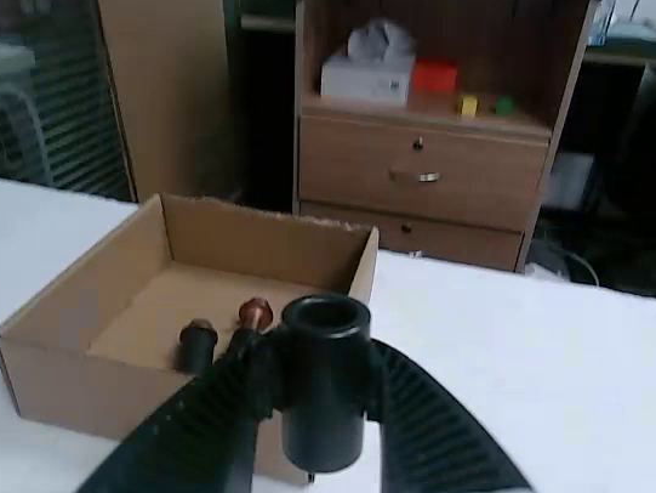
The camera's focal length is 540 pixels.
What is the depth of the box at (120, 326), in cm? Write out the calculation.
Real size: about 18.6 cm
Endpoints: (9, 389), (312, 220)
Size in the image = sqrt((312 - 9)^2 + (389 - 220)^2) = 347 px
Depth = focal length * real size / size in the image = 540 * 18.6 / 347 = 28.9 cm
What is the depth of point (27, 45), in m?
0.923
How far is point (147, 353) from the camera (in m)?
0.308
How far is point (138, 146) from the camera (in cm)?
112.2
